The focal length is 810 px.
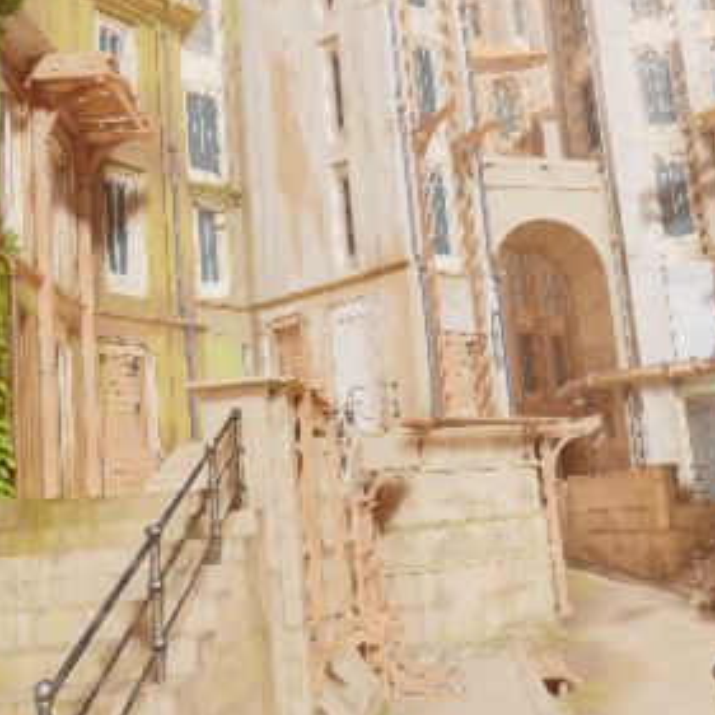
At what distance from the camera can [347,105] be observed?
78.6ft

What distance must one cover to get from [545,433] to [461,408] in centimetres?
270

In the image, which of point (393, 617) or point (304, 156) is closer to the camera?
point (393, 617)

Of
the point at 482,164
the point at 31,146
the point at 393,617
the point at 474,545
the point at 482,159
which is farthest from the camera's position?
the point at 482,159

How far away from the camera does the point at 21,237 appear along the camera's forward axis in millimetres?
15868

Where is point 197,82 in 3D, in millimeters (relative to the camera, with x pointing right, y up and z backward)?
(-4840, 8465, -26235)

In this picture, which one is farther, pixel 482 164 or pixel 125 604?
pixel 482 164

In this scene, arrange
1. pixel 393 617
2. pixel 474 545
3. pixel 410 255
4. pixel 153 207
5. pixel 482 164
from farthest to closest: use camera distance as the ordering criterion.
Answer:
pixel 482 164 → pixel 410 255 → pixel 153 207 → pixel 474 545 → pixel 393 617

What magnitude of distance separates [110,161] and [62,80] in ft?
11.5

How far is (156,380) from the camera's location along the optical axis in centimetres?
1940

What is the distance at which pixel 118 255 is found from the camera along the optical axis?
65.5 ft

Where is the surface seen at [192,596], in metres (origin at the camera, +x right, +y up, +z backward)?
(-1.20, -1.78, -6.07)

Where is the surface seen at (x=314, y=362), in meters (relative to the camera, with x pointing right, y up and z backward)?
(-1.14, -0.19, -23.44)

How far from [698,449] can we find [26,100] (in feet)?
73.0

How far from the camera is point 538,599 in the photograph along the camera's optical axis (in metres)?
19.3

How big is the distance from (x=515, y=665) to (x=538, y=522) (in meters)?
4.86

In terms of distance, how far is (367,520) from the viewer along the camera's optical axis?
1563cm

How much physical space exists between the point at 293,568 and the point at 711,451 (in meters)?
22.7

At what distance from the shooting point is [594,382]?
25.2 metres

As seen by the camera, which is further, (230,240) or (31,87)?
(230,240)

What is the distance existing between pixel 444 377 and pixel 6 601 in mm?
15934

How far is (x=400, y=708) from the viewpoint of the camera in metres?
13.1

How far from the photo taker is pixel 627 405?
24996mm
